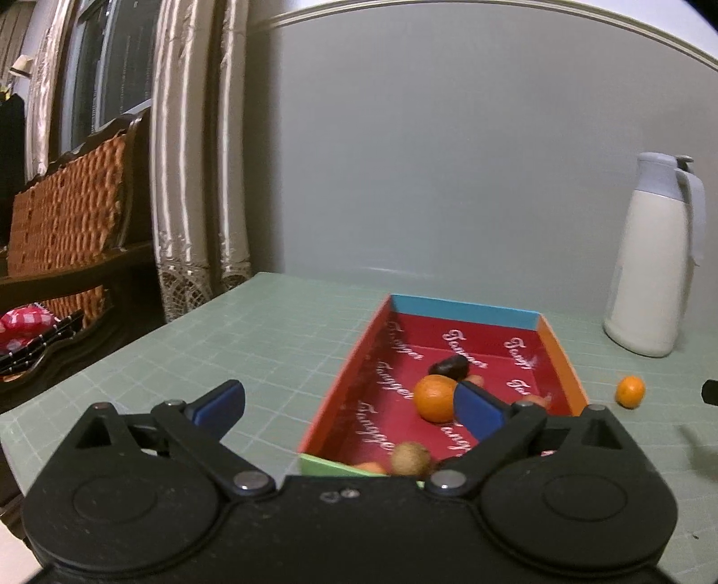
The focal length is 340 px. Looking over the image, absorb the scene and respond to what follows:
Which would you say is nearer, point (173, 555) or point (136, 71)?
point (173, 555)

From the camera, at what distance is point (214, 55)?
1.530ft

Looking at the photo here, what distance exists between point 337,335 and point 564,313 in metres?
0.39

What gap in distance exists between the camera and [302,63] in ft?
1.68

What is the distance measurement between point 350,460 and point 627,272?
1.340 ft

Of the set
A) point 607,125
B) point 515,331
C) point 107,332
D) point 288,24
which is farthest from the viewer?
point 107,332

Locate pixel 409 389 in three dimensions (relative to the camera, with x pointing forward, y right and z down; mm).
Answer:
(289, 50, 74)

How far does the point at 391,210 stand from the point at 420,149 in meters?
0.12

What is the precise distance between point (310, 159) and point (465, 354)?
0.45m

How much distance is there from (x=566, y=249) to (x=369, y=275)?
13.85 inches

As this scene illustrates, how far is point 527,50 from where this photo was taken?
370 mm

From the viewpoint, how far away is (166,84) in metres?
0.46

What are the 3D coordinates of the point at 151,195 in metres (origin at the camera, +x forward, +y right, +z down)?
(0.563, -0.410, -0.224)

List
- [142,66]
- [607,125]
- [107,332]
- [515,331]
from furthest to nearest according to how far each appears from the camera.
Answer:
[142,66] > [107,332] > [607,125] > [515,331]

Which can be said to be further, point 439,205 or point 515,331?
point 439,205

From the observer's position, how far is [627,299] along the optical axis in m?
0.33

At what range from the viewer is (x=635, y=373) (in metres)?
0.29

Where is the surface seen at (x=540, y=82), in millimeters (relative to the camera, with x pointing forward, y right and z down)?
(384, 301, -357)

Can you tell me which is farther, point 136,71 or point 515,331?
point 136,71

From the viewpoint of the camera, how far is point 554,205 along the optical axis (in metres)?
0.45

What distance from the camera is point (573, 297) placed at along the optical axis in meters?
0.48

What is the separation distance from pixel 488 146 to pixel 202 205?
502 millimetres

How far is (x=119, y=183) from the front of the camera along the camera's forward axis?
574 mm
